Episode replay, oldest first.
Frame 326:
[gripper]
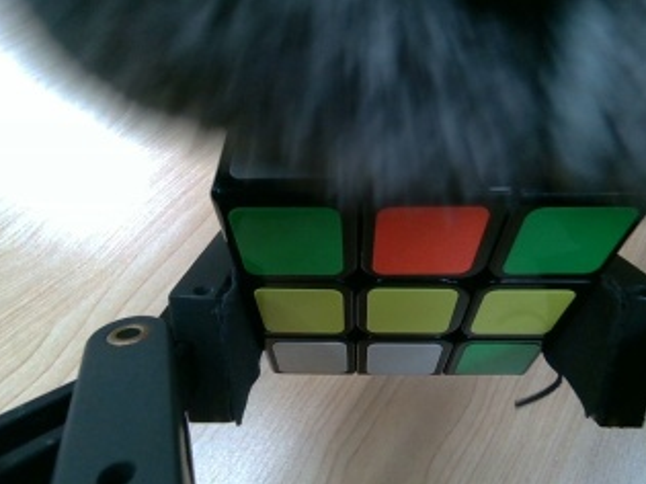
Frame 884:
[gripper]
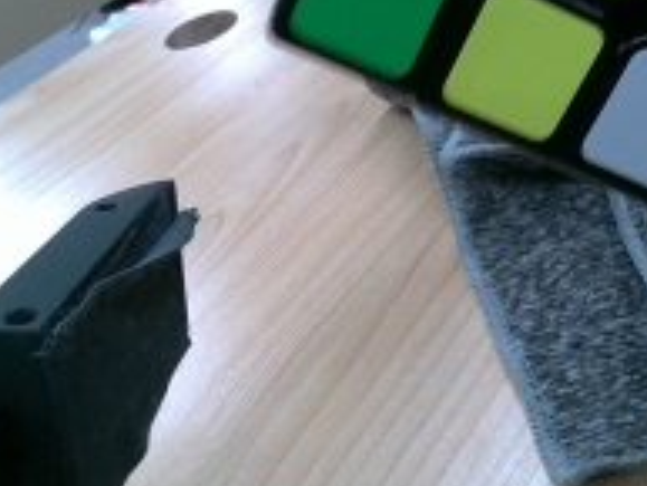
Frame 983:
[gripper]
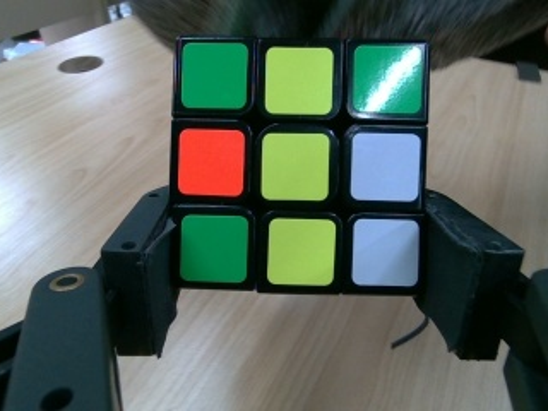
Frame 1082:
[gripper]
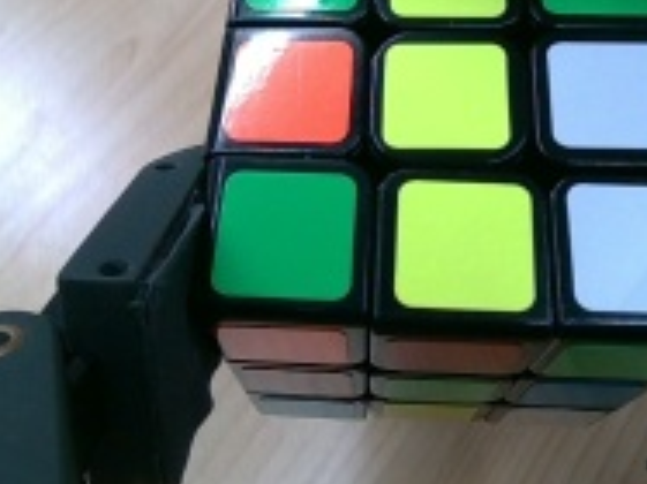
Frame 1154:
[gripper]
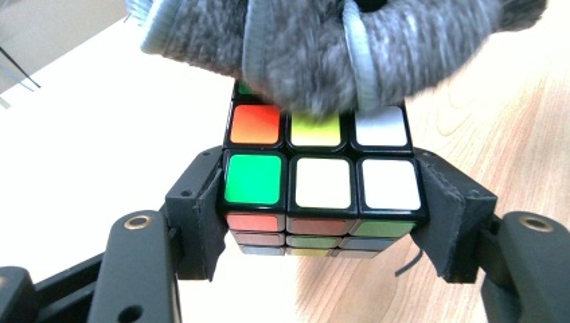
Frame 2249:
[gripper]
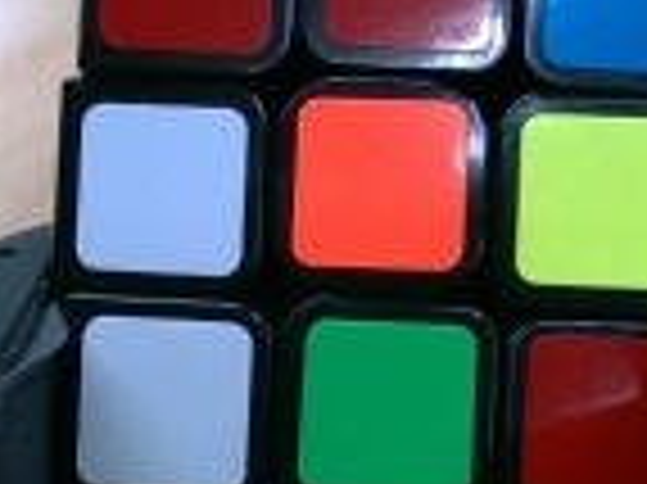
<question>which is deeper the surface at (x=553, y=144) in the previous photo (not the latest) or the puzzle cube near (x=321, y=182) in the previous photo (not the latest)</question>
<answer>The surface at (x=553, y=144) in the previous photo (not the latest), it's more distant.</answer>
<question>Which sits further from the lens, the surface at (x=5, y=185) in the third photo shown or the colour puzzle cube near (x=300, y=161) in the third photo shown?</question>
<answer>The surface at (x=5, y=185) in the third photo shown lies farther out.</answer>
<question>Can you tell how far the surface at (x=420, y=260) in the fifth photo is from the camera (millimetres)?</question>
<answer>I'd say 155 millimetres.</answer>
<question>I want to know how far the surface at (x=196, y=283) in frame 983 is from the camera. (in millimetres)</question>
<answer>The surface at (x=196, y=283) in frame 983 sits about 87 millimetres away.</answer>
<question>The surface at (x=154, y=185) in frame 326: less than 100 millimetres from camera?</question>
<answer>No.</answer>
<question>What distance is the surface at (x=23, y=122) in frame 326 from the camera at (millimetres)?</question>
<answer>The surface at (x=23, y=122) in frame 326 sits about 254 millimetres away.</answer>
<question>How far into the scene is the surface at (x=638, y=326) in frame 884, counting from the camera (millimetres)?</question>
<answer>Approximately 193 millimetres.</answer>
